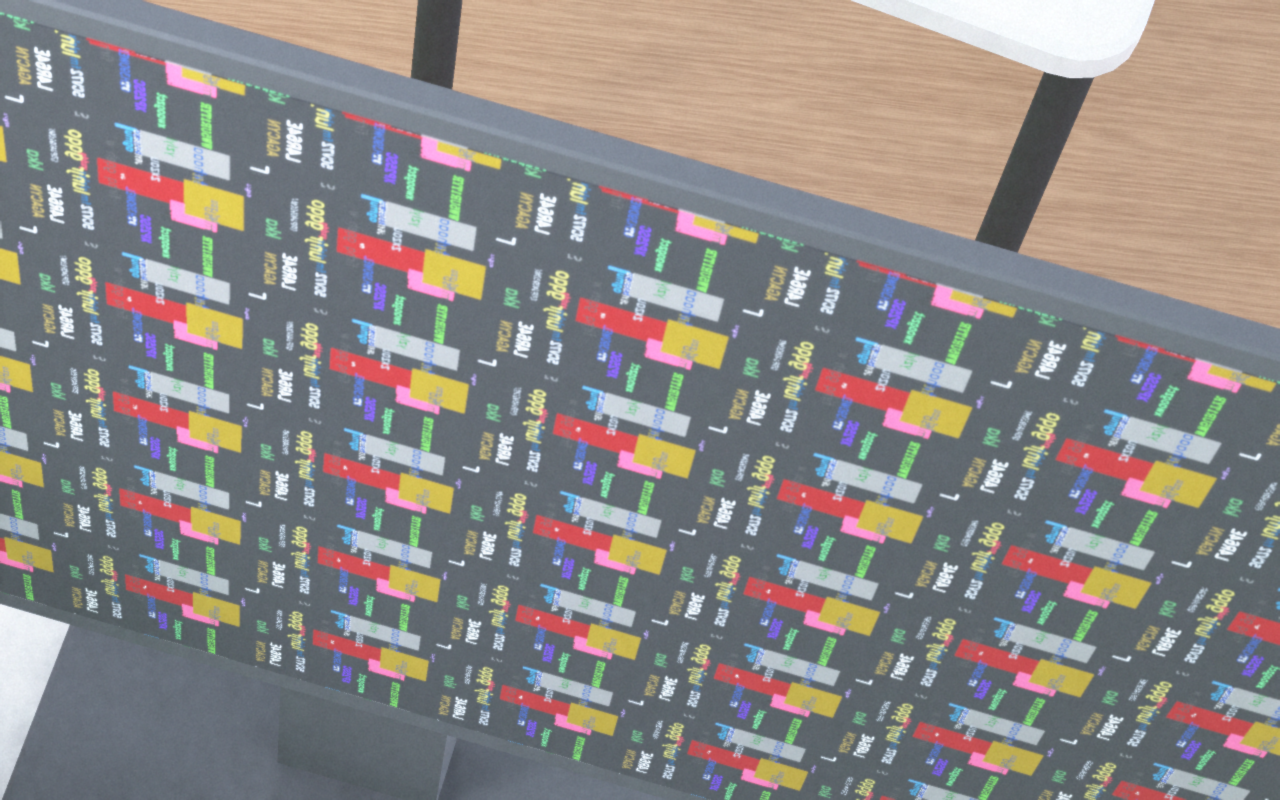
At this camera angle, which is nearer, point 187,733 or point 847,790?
point 847,790

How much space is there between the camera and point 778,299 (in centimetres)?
70.5

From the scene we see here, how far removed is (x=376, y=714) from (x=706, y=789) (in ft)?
0.373

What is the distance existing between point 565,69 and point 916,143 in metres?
0.259

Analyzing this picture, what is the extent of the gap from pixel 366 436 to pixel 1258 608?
0.751 ft

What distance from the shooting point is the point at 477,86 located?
2270 millimetres

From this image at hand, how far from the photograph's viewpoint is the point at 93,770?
105.3cm

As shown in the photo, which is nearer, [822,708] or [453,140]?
[453,140]

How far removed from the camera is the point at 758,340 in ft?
2.370

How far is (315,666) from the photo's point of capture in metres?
0.955

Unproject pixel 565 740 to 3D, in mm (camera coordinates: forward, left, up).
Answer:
(954, 22, -102)

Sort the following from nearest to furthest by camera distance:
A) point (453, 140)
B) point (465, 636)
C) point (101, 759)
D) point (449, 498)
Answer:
1. point (453, 140)
2. point (449, 498)
3. point (465, 636)
4. point (101, 759)

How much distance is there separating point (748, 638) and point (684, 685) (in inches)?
1.74

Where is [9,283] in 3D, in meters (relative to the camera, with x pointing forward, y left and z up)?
(0.794, 0.158, 0.029)

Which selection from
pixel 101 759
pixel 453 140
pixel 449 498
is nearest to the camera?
pixel 453 140

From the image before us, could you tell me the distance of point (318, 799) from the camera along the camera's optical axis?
105.7cm

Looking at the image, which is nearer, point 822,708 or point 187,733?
point 822,708

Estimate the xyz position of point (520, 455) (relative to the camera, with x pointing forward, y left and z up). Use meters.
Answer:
(0.802, 0.030, -0.014)

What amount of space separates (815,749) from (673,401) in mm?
189

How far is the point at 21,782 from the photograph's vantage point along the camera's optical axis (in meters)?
1.048

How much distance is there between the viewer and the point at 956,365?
709 mm

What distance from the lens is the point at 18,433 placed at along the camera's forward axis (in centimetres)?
86.8

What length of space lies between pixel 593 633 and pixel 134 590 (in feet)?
0.490
